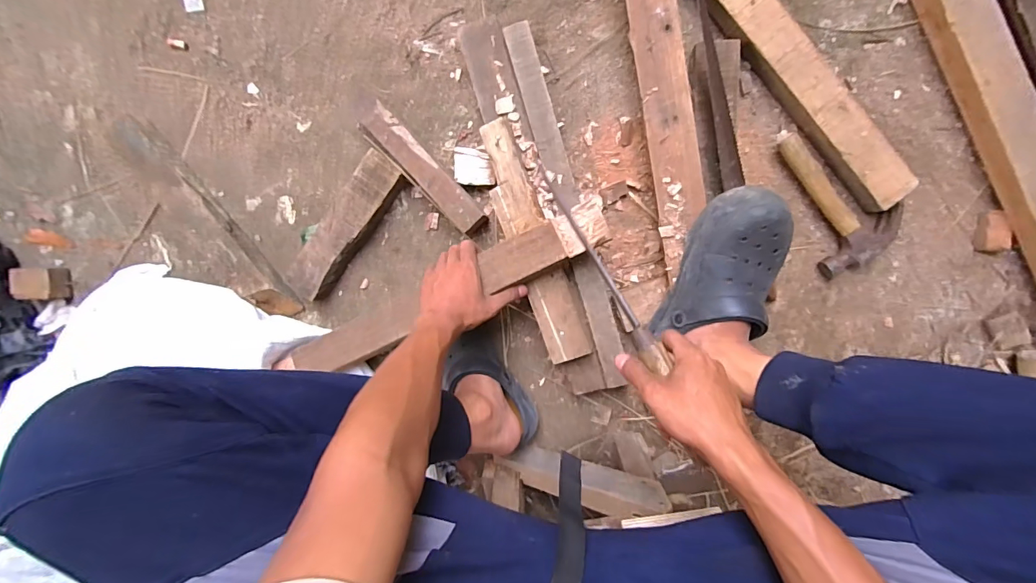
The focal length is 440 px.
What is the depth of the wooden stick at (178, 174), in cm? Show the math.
Edge pixels: (118, 119), (294, 314)
Physical size ≈ 42.9 cm
Apparent size = √((294 - 118)² + (314 - 119)²) = 263 px
Distance from the camera = focal length × physical size / apparent size = 440 × 42.9 / 263 = 71.8 cm
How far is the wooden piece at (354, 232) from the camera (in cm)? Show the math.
Edge pixels: (391, 161), (297, 293)
Physical size ≈ 25.6 cm
Apparent size = √((391 - 297)² + (293 - 161)²) = 162 px
Distance from the camera = focal length × physical size / apparent size = 440 × 25.6 / 162 = 69.5 cm
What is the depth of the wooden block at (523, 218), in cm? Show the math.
Edge pixels: (486, 124), (576, 359)
Physical size ≈ 35.9 cm
Apparent size = √((576 - 486)² + (359 - 124)²) = 252 px
Distance from the camera = focal length × physical size / apparent size = 440 × 35.9 / 252 = 62.7 cm
